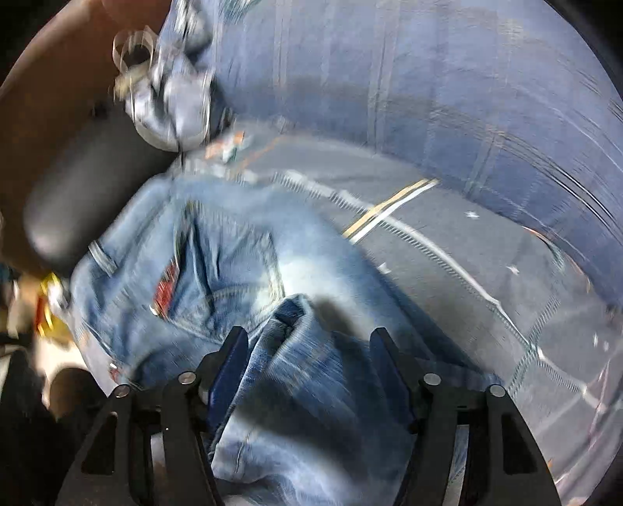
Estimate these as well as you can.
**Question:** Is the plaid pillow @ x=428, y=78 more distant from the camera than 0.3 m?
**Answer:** Nope.

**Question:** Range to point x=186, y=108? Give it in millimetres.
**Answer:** Estimated at 284 mm.

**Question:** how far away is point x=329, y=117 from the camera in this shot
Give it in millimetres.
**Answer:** 272 mm.

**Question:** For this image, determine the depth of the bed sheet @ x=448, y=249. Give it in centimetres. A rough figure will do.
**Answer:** About 20 cm from the camera.

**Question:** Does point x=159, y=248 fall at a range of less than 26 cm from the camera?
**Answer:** Yep.

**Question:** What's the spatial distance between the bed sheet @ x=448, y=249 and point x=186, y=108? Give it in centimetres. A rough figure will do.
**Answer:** I get 41 cm.

